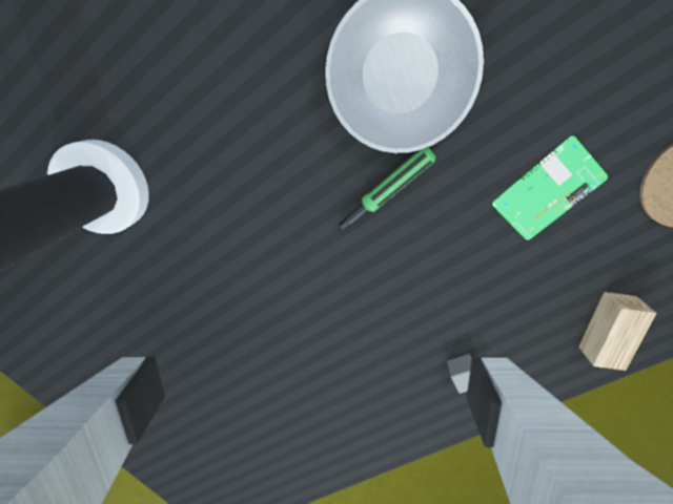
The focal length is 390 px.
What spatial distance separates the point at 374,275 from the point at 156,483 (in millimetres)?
484

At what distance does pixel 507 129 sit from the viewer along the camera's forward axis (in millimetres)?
338

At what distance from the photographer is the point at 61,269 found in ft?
1.432

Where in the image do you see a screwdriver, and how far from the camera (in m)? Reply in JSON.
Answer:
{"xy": [391, 184], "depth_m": 0.348}

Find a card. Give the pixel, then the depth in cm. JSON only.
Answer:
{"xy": [550, 188], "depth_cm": 35.5}

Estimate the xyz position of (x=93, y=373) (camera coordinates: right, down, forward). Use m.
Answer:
(-0.314, 0.157, 0.499)

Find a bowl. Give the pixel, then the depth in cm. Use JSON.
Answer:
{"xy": [404, 71], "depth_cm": 32.2}

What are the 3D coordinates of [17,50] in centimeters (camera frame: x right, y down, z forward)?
(-28.4, -17.9, 34.4)

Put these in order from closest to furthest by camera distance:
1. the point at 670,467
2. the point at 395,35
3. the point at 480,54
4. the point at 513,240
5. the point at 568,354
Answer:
the point at 480,54 → the point at 395,35 → the point at 513,240 → the point at 568,354 → the point at 670,467

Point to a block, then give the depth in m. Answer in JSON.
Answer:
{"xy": [460, 372], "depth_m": 0.421}

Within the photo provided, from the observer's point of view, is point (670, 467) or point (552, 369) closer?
point (552, 369)

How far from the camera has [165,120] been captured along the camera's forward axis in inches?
14.11

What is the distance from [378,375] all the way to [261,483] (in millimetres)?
267

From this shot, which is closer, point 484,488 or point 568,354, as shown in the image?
point 568,354

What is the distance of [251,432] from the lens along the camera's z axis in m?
0.520

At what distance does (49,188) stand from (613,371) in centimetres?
58.1

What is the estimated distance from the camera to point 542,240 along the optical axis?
377 millimetres

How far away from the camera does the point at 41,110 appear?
36.4cm

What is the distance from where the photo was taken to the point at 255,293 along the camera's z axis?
16.89 inches

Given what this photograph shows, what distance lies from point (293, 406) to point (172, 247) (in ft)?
0.821

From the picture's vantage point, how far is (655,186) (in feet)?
1.127
